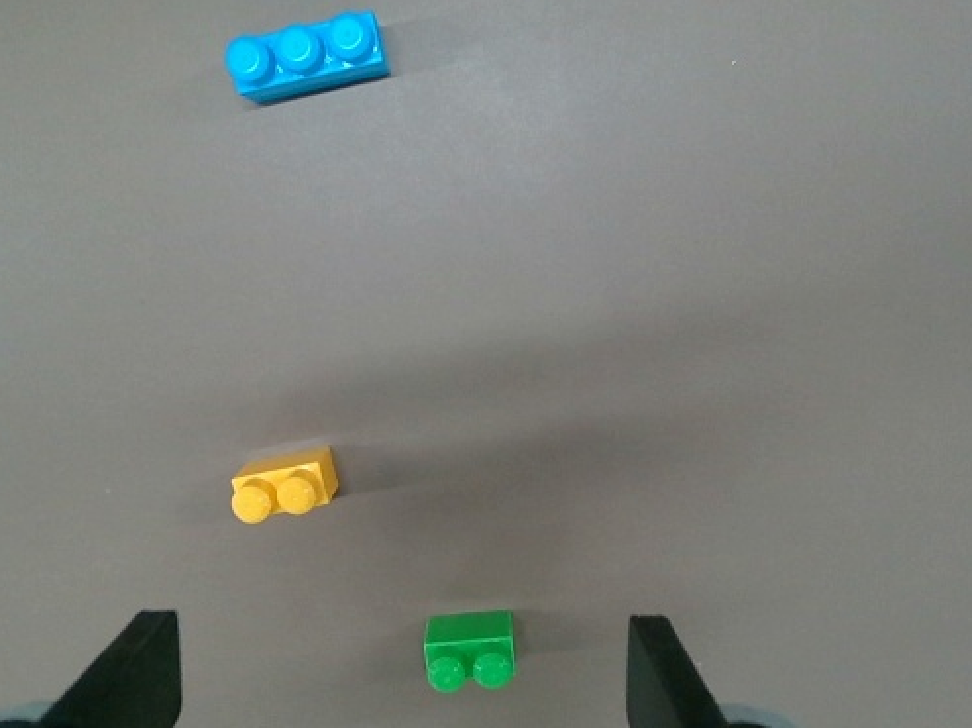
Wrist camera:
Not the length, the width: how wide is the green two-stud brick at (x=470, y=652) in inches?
2.5

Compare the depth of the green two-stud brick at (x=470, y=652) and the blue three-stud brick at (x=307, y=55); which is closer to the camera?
blue three-stud brick

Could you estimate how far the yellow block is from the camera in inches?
19.7

